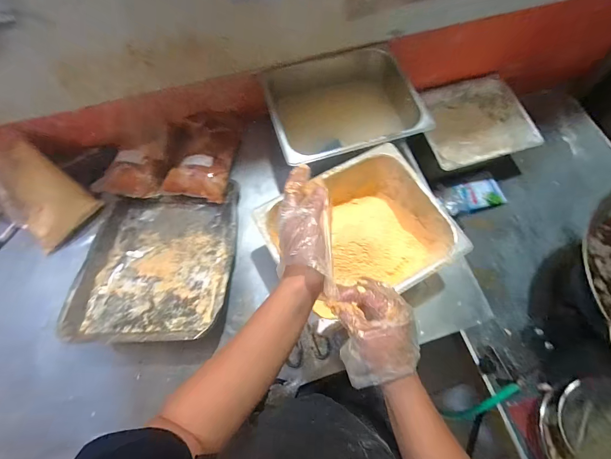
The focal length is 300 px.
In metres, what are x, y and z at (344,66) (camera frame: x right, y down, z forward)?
(0.091, -0.383, 0.720)

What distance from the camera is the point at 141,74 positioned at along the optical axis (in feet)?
2.021

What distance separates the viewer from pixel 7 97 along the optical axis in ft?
1.888

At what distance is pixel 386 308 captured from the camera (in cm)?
34.5

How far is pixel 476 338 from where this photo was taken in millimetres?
824

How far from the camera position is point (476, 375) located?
31.28 inches

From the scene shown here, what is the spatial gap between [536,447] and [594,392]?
0.188 meters

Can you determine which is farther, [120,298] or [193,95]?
[193,95]

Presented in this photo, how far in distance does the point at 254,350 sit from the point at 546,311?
840 mm

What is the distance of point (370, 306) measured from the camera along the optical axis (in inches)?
13.77

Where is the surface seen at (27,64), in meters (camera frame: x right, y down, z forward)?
(-0.505, -0.300, 0.554)

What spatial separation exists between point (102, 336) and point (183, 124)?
493 mm

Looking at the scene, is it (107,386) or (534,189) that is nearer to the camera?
(107,386)

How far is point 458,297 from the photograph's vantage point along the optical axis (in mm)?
669

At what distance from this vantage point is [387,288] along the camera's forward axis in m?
0.369

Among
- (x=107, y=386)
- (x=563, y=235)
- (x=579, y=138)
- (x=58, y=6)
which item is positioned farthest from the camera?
(x=579, y=138)

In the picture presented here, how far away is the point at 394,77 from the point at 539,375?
80.1 cm

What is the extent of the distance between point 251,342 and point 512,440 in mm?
760

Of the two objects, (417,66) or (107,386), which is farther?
(417,66)

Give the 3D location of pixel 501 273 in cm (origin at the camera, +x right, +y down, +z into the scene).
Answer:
(55.8, 12.6, 86.8)

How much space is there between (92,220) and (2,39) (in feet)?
1.147

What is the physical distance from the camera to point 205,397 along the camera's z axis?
1.140ft

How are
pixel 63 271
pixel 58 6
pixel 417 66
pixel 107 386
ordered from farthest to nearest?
pixel 417 66, pixel 63 271, pixel 107 386, pixel 58 6
